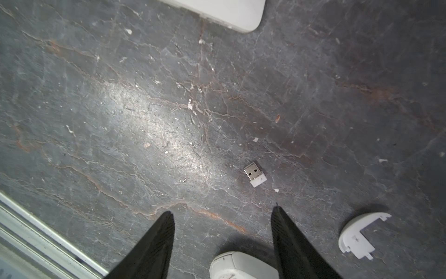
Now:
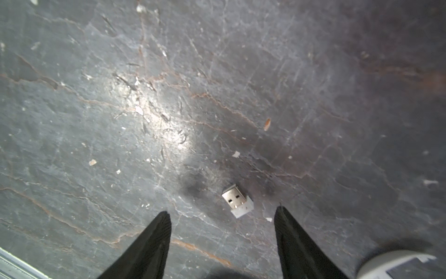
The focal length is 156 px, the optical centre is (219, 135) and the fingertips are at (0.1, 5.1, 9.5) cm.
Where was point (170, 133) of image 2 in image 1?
[210, 123]
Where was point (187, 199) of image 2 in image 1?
[217, 175]
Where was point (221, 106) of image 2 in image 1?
[248, 105]
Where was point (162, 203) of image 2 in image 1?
[197, 178]
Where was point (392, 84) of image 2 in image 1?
[354, 95]
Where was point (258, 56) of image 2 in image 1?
[274, 74]
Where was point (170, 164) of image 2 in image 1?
[207, 146]
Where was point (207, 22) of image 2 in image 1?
[243, 52]
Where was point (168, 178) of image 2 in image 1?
[204, 158]
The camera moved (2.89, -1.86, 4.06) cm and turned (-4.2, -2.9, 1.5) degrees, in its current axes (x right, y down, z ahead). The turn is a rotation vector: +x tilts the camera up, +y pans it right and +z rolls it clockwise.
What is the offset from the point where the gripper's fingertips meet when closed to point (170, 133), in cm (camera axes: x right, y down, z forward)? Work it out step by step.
In image 1: (210, 123)
Lens distortion: small
With the camera's turn undone = (210, 123) rotated by (4.2, 2.9, -1.5) degrees = (217, 112)
Shift in x = 217 - 170 = 47 px
Pixels from centre = 217 - 219 = -2 px
Depth = (focal length * move right - pixels from centre * move ahead) / shift = (156 * 2.89 - (-2) * 4.06) / 47 = (450.84 - (-8.12)) / 47 = 458.96 / 47 = 9.8 cm
Right of the camera = (x - centre x) * depth / focal length = (170 - 219) * 9.8 / 156 = -3.1 cm
Down from the camera = (y - centre y) * depth / focal length = (133 - 135) * 9.8 / 156 = -0.1 cm
From the fingertips = (right, down, depth) - fingertips = (-3.1, -0.1, 9.8) - (0.1, 5.1, 9.5) = (-3.2, -5.2, 0.3) cm
Between the fingers? no
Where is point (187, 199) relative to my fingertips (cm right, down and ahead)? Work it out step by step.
In image 1: (217, 175)
Lens distortion: small
With the camera's turn undone = (217, 175) rotated by (4.2, 2.9, -1.5) degrees = (226, 163)
Shift in x = 226 - 187 = 39 px
Pixels from centre = 226 - 219 = 7 px
Depth = (focal length * move right - pixels from centre * move ahead) / shift = (156 * 2.89 - 7 * 4.06) / 39 = (450.84 - 28.42) / 39 = 422.42 / 39 = 10.8 cm
Right of the camera ≈ -2.2 cm
Down from the camera ≈ 4.2 cm
From the fingertips = (right, down, depth) - fingertips = (-2.2, 4.2, 10.8) - (0.1, 5.1, 9.5) = (-2.3, -0.9, 1.3) cm
Between the fingers? no
